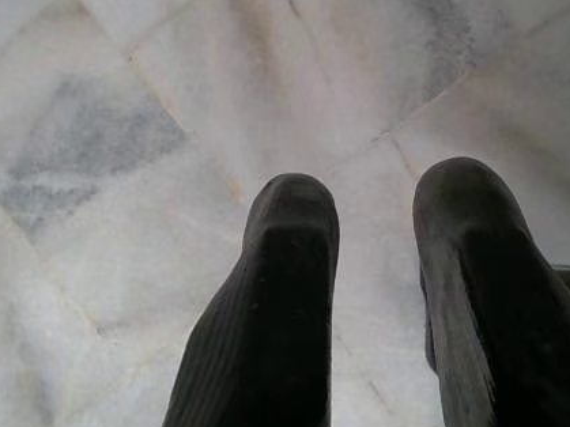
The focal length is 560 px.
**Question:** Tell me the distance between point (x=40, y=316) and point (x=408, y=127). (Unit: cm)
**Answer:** Around 54.0 cm, point to point.

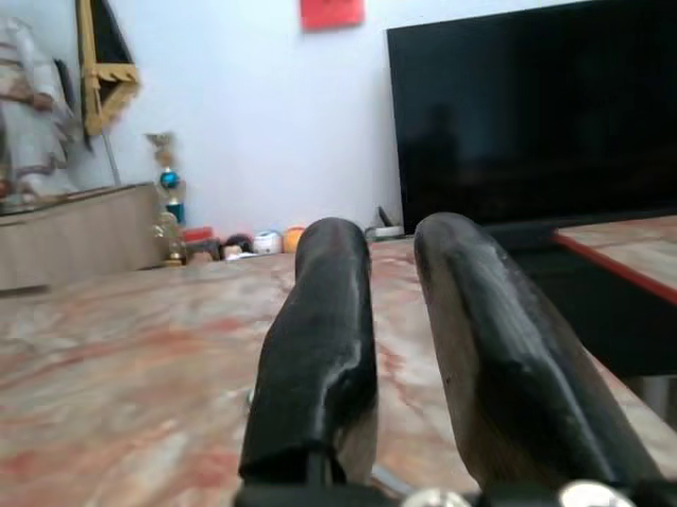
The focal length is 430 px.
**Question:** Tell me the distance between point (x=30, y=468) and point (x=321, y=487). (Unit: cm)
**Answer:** Around 43.7 cm, point to point.

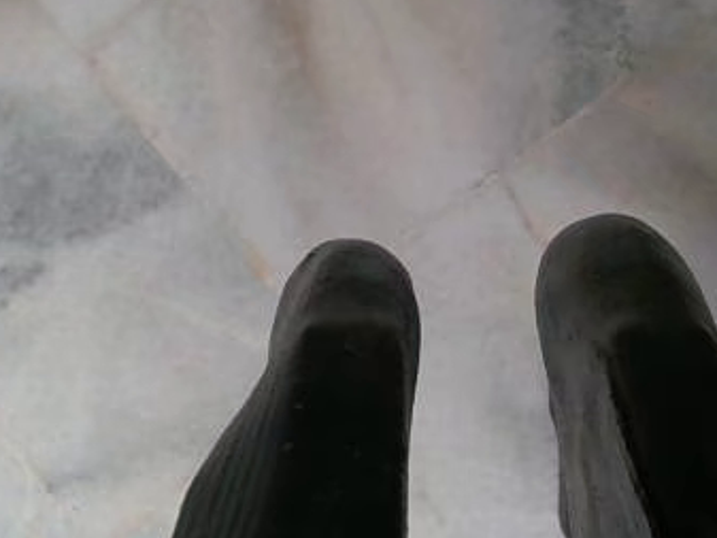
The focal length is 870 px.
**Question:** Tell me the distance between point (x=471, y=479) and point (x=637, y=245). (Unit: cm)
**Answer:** Around 62.1 cm, point to point.

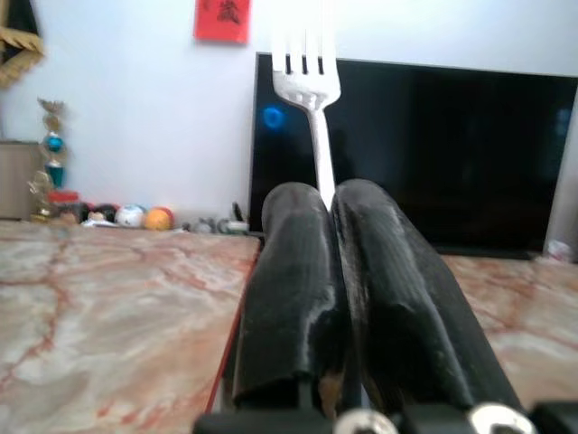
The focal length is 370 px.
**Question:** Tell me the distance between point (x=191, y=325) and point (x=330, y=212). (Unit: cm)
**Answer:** Around 44.0 cm, point to point.

